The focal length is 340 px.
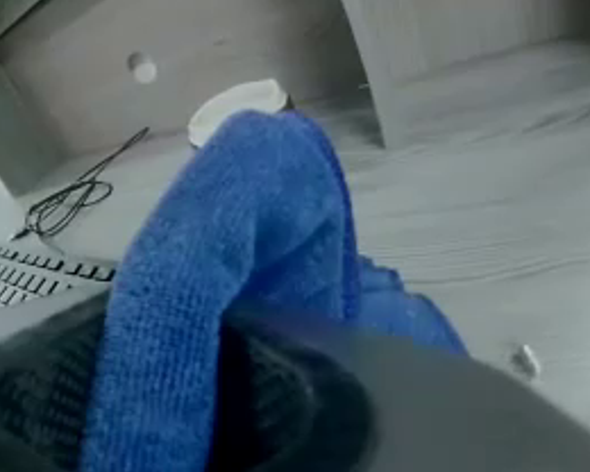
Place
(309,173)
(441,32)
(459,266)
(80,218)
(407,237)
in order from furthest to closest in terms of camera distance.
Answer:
(80,218), (441,32), (407,237), (459,266), (309,173)

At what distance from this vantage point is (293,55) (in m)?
0.364

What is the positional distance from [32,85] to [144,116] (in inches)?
9.98

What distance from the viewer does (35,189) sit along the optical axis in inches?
19.44

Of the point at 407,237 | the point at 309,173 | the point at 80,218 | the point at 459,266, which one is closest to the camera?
the point at 309,173

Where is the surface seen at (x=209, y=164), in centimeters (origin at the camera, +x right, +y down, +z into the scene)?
(-2.3, -2.0, 9.4)

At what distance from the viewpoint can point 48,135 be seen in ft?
1.755

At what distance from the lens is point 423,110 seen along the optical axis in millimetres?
310

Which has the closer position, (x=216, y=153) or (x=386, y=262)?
(x=216, y=153)

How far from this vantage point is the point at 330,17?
325 millimetres

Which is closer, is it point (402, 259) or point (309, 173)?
point (309, 173)

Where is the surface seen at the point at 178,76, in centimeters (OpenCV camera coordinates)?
(-14.8, -21.1, 40.5)

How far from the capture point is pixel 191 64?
0.390 metres

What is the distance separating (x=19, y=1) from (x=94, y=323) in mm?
555

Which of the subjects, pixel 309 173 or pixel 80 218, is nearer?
pixel 309 173

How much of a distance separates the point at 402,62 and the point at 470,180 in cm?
18.1

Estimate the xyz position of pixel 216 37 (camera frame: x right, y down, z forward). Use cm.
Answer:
(-8.2, -23.5, 35.8)

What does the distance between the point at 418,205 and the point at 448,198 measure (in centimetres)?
1.9

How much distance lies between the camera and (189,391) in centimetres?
8.2

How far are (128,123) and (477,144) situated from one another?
1.543ft

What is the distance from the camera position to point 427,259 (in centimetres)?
21.1

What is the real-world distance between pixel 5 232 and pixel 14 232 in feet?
0.098

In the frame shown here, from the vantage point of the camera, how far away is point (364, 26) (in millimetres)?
212
